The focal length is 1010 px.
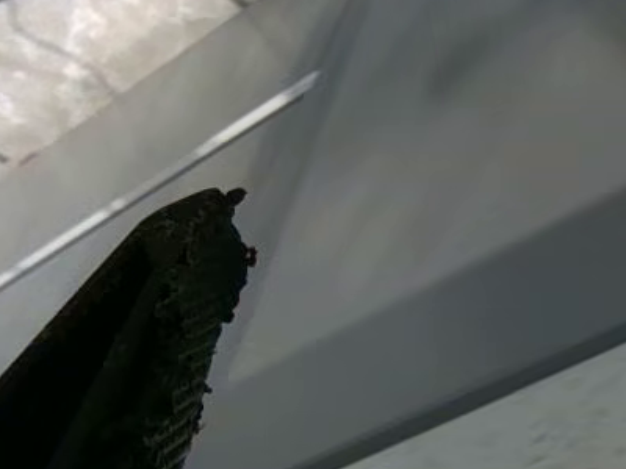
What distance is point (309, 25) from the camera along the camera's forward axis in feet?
2.432

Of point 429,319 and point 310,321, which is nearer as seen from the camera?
point 429,319

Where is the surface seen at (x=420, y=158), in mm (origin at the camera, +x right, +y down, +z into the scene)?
(44, -30, 411)

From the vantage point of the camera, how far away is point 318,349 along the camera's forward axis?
0.347m

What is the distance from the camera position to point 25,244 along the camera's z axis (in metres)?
0.804

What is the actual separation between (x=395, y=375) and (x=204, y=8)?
774 mm

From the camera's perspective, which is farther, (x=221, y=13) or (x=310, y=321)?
(x=221, y=13)

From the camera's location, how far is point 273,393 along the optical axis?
1.135ft

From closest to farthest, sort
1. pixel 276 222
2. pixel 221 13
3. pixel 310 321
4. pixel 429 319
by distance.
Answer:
1. pixel 429 319
2. pixel 310 321
3. pixel 276 222
4. pixel 221 13

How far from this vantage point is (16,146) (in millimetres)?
1157

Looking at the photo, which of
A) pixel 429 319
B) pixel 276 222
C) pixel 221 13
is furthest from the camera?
pixel 221 13

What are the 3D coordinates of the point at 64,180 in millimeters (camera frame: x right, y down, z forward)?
(-199, -44, 900)

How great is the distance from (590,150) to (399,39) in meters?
0.258

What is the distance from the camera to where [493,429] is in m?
0.210

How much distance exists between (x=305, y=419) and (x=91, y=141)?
0.699 meters

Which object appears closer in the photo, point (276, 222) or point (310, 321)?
point (310, 321)

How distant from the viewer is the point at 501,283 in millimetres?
296

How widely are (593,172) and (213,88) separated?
1.715 ft

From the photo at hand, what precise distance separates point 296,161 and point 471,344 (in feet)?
0.818

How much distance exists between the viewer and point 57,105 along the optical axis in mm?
1119

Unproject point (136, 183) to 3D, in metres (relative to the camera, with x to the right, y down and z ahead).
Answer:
(-0.113, -0.033, 0.715)

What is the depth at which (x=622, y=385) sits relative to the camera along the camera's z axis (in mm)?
191

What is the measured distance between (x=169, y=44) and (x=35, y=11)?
0.133 metres
